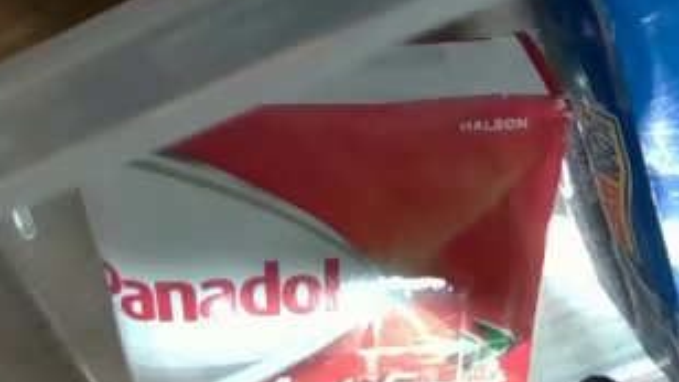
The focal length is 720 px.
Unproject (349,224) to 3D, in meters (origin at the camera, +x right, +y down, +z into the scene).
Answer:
(0.001, 0.005, 0.101)

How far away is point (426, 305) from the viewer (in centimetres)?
10.6

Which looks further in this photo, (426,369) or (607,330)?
(607,330)

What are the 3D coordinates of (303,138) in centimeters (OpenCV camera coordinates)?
(-0.5, -0.7, 9.8)

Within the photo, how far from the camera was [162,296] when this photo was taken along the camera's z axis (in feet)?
0.34

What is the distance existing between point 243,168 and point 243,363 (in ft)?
0.10

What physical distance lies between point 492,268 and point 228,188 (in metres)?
0.04

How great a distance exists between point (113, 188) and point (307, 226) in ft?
0.09

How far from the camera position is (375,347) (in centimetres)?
10.8

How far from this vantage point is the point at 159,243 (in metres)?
0.10

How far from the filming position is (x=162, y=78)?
0.13 meters

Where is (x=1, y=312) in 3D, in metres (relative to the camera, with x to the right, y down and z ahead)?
(-0.073, 0.026, 0.149)

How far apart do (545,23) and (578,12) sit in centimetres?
1.4

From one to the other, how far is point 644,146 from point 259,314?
0.204 feet

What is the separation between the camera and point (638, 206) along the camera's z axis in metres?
0.12

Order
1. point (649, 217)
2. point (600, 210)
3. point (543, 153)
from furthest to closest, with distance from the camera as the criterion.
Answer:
1. point (600, 210)
2. point (649, 217)
3. point (543, 153)

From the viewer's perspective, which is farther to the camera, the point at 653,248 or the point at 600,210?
the point at 600,210

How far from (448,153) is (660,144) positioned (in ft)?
0.12

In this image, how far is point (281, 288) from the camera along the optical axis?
4.07 inches

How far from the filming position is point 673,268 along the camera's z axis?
12.0 cm

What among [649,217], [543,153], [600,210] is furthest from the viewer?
[600,210]

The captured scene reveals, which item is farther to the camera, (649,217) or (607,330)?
(607,330)

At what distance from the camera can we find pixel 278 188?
0.10 m
